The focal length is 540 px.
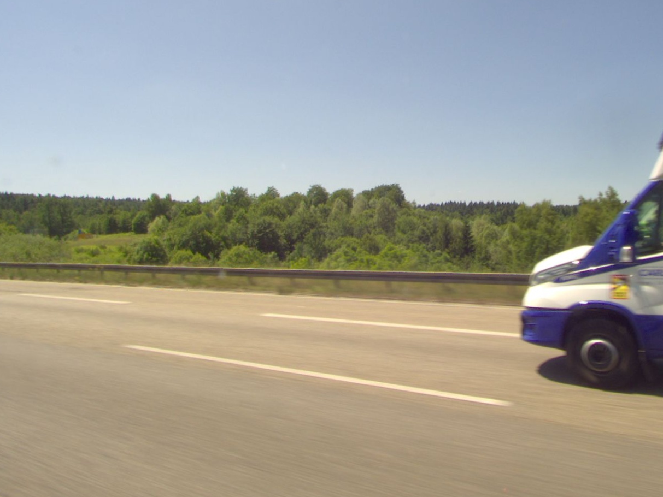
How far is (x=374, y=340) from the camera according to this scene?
28.0 ft

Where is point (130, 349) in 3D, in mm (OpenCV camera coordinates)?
(-2922, 1432, 8279)

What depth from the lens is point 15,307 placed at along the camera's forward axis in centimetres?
1464

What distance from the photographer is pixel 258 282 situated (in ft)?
65.8

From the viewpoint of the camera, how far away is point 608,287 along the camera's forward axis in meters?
5.37

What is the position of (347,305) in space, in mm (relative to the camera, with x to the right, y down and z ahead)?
(444, 1443, 14221)

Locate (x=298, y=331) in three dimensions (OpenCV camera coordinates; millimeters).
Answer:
(-573, 1427, 9770)

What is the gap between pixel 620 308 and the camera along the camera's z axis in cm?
523

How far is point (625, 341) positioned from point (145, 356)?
6.13 meters

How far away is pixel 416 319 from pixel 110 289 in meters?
13.7

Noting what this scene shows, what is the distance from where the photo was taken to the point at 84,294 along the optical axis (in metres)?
18.7

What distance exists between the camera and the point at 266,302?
601 inches

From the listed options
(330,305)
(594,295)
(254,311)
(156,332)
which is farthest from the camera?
(330,305)

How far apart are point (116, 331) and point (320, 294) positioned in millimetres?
8128

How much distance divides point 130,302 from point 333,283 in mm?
6129

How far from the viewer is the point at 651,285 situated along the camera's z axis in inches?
200

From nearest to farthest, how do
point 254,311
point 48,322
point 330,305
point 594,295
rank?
point 594,295 < point 48,322 < point 254,311 < point 330,305

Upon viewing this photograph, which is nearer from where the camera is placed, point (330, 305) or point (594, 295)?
point (594, 295)

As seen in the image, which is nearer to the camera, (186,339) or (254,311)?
(186,339)

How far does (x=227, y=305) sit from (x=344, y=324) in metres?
5.01

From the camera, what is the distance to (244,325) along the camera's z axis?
10700 mm

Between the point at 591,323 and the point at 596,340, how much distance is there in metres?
0.19

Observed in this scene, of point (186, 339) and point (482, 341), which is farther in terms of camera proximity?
point (186, 339)
